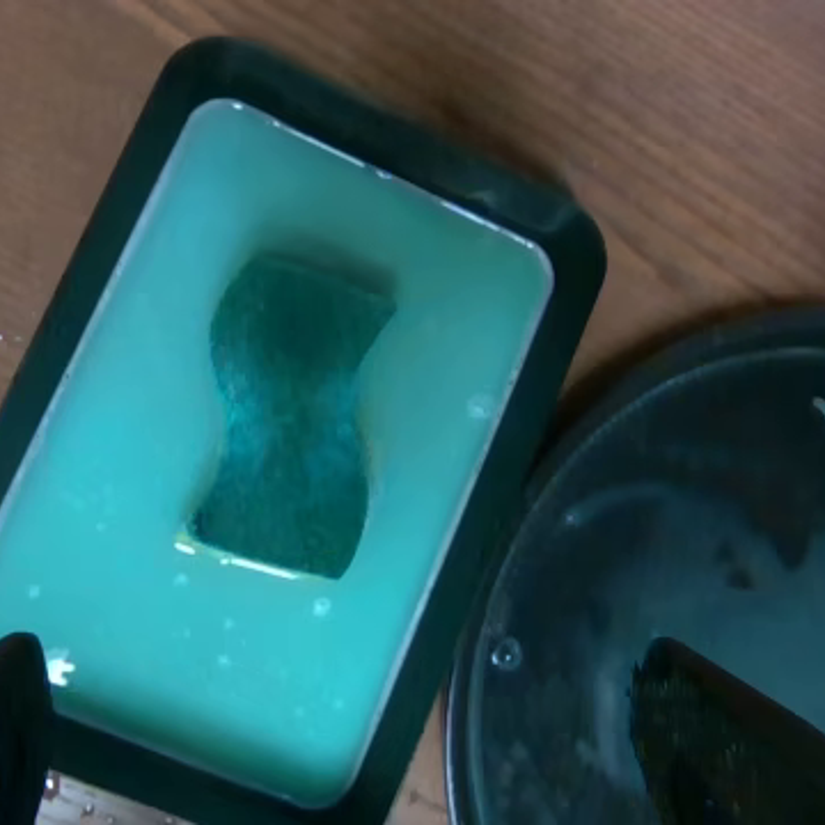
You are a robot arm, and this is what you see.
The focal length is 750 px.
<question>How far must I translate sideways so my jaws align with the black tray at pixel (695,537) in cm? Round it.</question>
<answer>16 cm to the right</answer>
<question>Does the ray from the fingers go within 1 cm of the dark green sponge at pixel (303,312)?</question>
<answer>No</answer>
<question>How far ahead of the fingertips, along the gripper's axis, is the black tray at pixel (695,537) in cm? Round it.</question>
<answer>20 cm</answer>
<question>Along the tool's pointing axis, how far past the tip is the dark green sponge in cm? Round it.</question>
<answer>20 cm</answer>
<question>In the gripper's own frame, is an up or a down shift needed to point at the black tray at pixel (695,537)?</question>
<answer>Down</answer>
